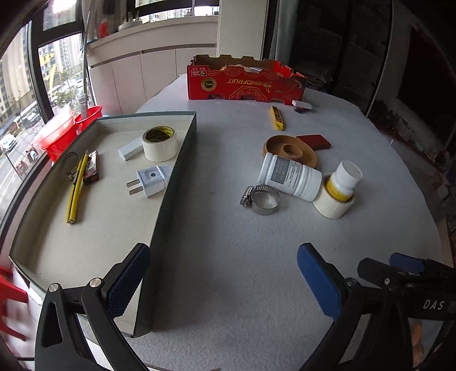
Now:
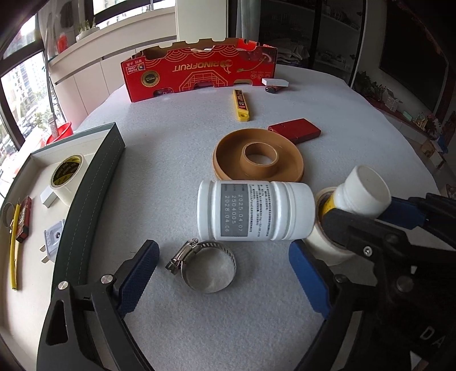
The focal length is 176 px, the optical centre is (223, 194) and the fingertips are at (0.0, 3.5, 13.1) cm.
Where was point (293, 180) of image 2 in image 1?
[311, 167]
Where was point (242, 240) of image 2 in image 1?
[280, 190]
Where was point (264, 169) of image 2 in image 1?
[293, 159]
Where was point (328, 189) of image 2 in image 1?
[329, 173]
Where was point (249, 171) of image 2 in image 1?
[286, 157]
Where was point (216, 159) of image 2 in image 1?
[266, 148]
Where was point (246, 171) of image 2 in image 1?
[285, 157]
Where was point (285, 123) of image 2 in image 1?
[307, 135]
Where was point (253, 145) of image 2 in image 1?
[287, 145]
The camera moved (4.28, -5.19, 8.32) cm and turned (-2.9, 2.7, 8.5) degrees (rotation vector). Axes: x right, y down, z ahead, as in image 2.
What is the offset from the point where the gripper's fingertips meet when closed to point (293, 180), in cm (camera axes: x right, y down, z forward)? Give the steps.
Match in image 1: (311, 167)
Lens distortion: too large to triangulate
Estimated depth: about 13.6 cm
Right of the camera: about 5.8 cm
Down from the camera: about -1.2 cm
From the fingertips = (right, down, depth) - fingertips = (5.8, -1.2, 13.6) - (0.0, 3.5, 13.1) = (5.8, -4.7, 0.5) cm
Would closing now pinch that exact spot? no
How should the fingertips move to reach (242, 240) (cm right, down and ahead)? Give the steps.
Match in image 1: (280, 190)
Lens distortion: small
Corrected for the turn = (280, 190) rotated by (2.9, -2.7, -8.5) degrees = (269, 174)
Shift in y = 174 - 240 = -66 px
Pixels from centre = 174 - 194 = -20 px
Depth = (focal length * move down - pixels from centre * move ahead) / shift = (176 * (-5.19) - (-20) * 8.32) / (-66) = (-913.44 - (-166.4)) / (-66) = -747.04 / (-66) = 11.3 cm
Right of the camera = (x - centre x) * depth / focal length = (242 - 223) * 11.3 / 176 = 1.2 cm
Down from the camera = (y - centre y) * depth / focal length = (240 - 194) * 11.3 / 176 = 3.0 cm
From the fingertips = (right, down, depth) - fingertips = (1.2, 3.0, 11.3) - (0.0, 3.5, 13.1) = (1.2, -0.5, -1.8) cm
Would closing now pinch that exact spot? yes
